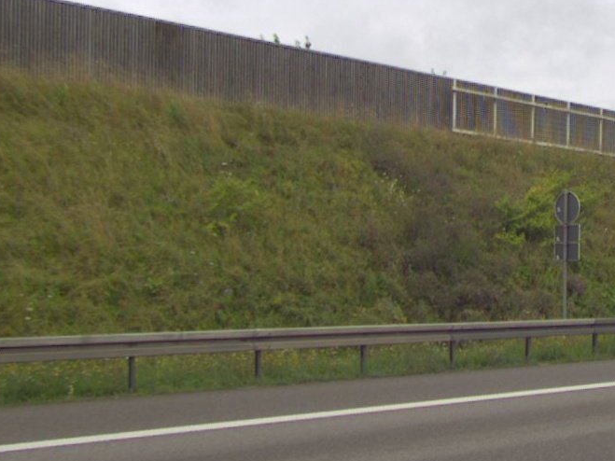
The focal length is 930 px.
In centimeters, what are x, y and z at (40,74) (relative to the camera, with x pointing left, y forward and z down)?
(645, 2403, -366)

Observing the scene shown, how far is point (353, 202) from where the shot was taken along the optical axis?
2395 centimetres

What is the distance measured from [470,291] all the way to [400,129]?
9013 millimetres

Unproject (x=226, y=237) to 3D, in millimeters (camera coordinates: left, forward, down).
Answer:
(1707, 20478, 165)

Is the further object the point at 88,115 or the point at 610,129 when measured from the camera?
the point at 610,129

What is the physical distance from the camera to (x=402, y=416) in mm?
9863

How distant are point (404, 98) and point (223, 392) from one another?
2070 centimetres

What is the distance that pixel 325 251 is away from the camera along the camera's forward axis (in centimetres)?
2143

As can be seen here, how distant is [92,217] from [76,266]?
130 centimetres

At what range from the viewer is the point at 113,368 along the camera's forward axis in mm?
13721

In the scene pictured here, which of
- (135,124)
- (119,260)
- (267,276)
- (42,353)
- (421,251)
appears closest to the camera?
(42,353)

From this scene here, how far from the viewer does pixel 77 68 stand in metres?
24.5

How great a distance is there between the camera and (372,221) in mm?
22356

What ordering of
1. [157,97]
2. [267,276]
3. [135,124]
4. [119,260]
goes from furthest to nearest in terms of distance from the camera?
[157,97], [135,124], [267,276], [119,260]

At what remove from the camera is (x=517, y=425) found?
30.0 ft

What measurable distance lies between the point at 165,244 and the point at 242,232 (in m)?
2.30

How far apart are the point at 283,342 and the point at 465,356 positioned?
4424mm

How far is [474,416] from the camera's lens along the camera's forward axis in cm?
979

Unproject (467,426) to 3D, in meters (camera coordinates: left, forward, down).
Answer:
(-1.61, 9.15, 1.91)

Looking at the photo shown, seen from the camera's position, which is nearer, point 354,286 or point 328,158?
point 354,286

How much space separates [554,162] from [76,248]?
16.3m

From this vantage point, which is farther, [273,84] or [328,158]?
[273,84]

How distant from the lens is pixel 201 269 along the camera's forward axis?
1896 centimetres
